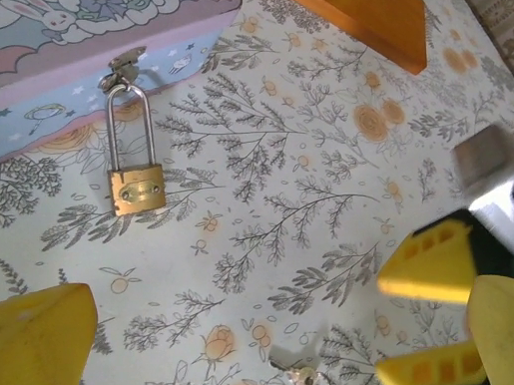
Query: In the gripper frame, where vertically is the key at (305,379) compared with the gripper's line of pointing? No need to be exact. Write numbers in words.
Result: fifteen centimetres down
Query: State the distance between the gripper fingertips and the small brass padlock at (137,189). No need to be exact. Write numbers in words.
Result: fifteen centimetres
Query: How would you describe where the pale blue cartoon tin at (71,7) is, relative to the fingers, on all three gripper axes? No need to be exact. Write numbers in words.
Result: ten centimetres left, then six centimetres up, then twelve centimetres forward
Query: How should I move, left or right, to get my gripper in line with the key at (305,379)?
Result: right
Query: remaining end effector advance to the key at (305,379)? No need to be exact. Write numbers in words.
Result: eight centimetres
